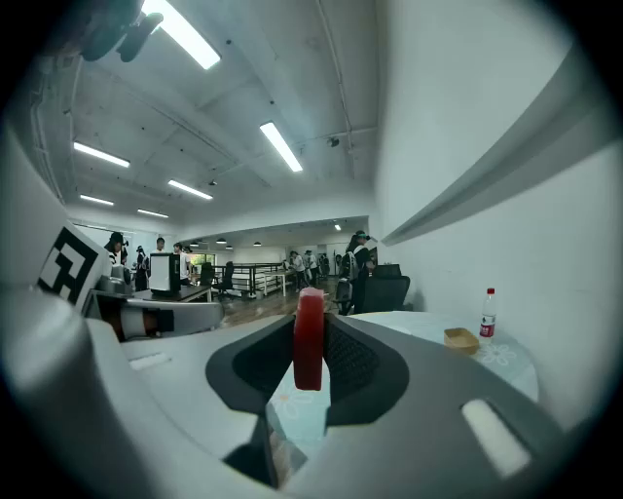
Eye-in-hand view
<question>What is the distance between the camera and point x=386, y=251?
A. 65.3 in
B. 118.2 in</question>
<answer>B</answer>
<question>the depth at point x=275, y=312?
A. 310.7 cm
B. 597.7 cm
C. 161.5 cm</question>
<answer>A</answer>
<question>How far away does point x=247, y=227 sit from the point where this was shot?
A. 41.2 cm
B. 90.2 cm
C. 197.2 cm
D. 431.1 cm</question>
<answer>D</answer>
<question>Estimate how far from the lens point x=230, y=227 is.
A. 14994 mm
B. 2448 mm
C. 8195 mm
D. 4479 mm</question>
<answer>D</answer>
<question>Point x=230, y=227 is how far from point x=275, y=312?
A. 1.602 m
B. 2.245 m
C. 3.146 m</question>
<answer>C</answer>
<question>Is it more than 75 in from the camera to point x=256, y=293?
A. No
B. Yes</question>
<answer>B</answer>
